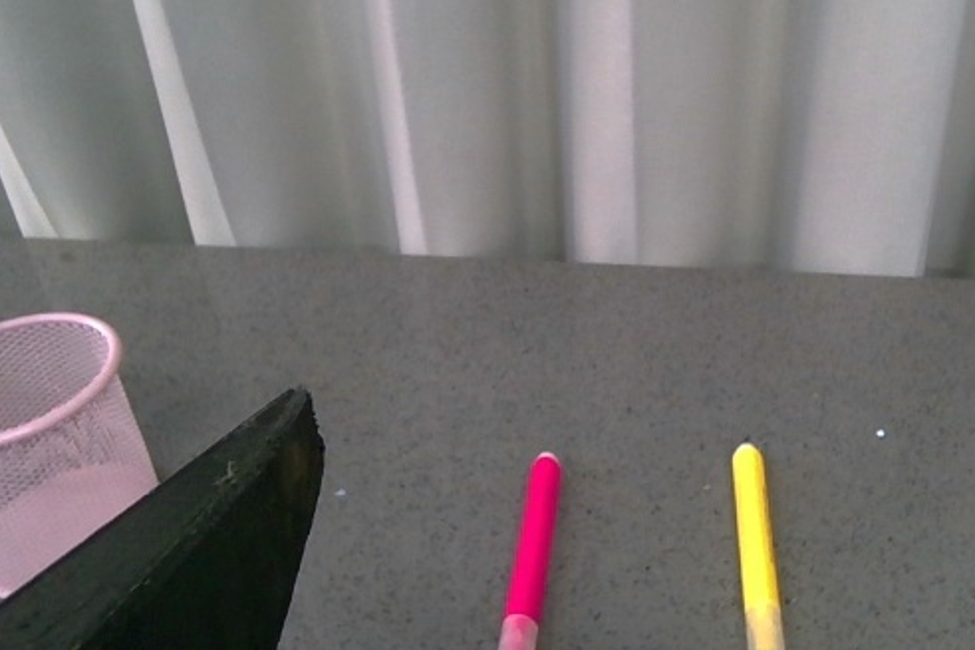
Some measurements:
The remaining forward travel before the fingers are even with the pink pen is 12.7 centimetres.
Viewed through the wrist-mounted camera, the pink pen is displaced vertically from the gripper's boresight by 27.1 centimetres down.
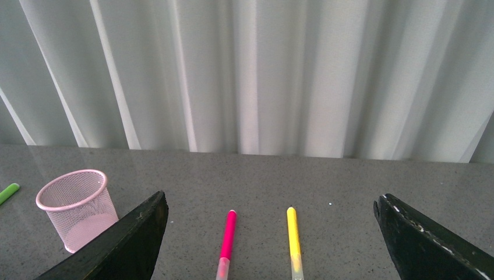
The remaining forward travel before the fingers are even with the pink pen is 13.9 centimetres.
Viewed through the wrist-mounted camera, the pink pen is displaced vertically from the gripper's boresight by 27.1 centimetres down.
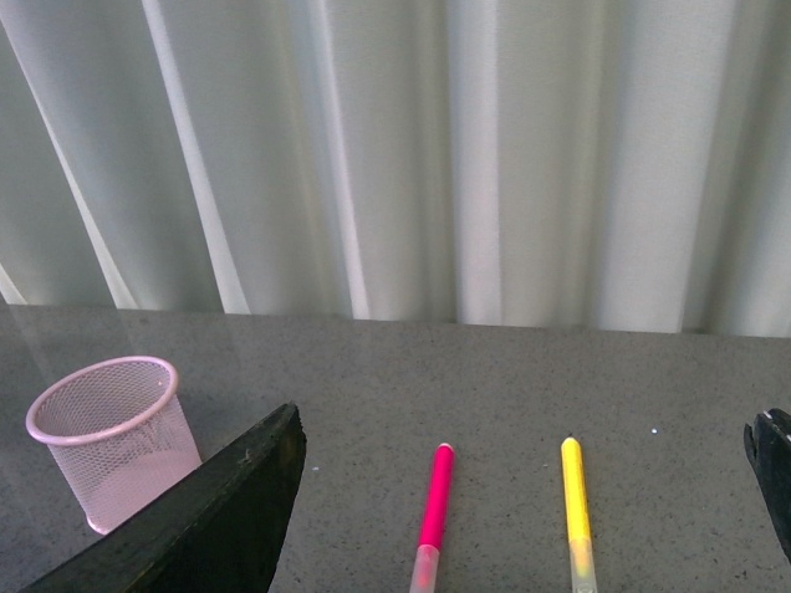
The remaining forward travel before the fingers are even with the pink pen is 12.9 centimetres.
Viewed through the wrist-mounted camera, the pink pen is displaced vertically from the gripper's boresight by 27.0 centimetres down.
